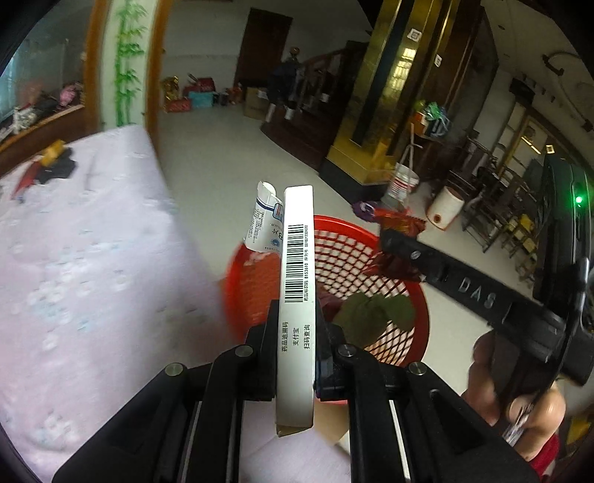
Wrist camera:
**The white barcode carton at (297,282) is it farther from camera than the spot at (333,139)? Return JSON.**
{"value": false}

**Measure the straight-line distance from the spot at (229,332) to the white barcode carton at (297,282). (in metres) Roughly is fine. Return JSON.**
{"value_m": 0.11}

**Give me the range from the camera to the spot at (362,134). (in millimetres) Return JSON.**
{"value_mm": 1580}

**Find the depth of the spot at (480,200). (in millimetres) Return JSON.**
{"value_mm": 2290}

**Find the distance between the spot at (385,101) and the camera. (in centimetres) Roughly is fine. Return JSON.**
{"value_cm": 131}

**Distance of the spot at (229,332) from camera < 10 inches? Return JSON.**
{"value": true}

